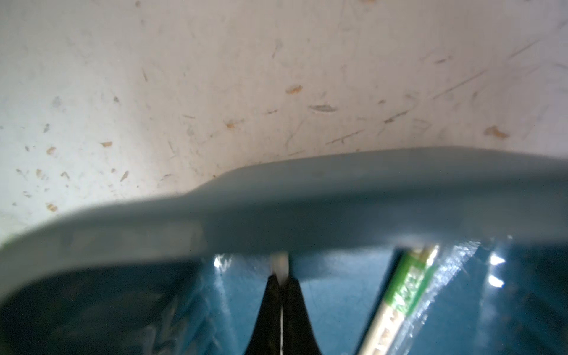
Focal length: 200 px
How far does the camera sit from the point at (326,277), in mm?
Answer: 97 mm.
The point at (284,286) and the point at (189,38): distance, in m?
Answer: 0.105 m.
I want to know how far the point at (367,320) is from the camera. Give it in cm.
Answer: 10.2 cm.
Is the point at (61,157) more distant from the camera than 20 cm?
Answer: No.
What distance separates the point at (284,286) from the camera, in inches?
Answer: 3.7 in.
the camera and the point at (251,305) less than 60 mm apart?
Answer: No.
